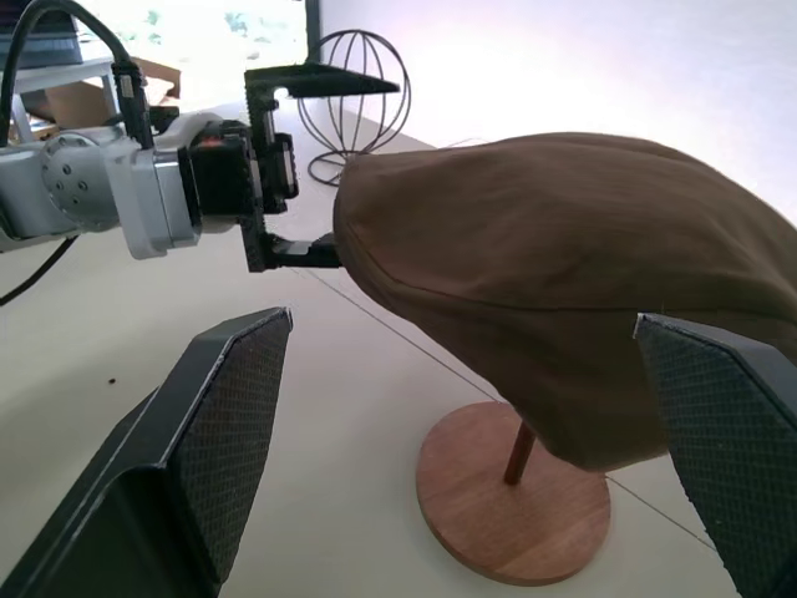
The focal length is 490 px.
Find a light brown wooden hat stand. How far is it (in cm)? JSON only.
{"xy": [532, 528], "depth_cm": 32.4}
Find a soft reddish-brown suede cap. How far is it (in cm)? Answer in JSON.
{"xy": [524, 249], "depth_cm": 16.7}
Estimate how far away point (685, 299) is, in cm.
15.7
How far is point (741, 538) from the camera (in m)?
0.071
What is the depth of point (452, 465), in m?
0.358
